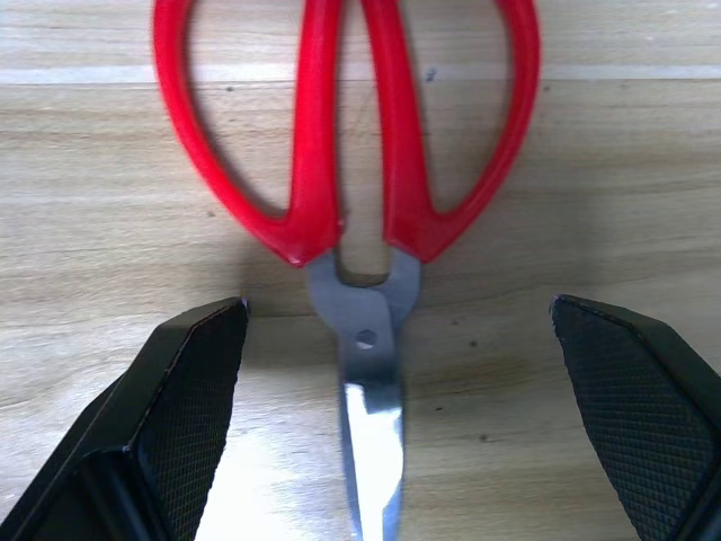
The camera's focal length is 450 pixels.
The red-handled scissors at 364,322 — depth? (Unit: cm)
about 10.5 centimetres
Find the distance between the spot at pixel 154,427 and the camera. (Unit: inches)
about 2.4 inches
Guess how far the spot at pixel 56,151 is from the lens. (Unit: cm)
about 10.4 centimetres
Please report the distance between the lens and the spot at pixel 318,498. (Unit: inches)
about 4.4 inches
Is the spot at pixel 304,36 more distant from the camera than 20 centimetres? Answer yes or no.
no
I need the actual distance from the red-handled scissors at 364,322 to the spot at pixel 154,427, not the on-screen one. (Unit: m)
about 0.054 metres
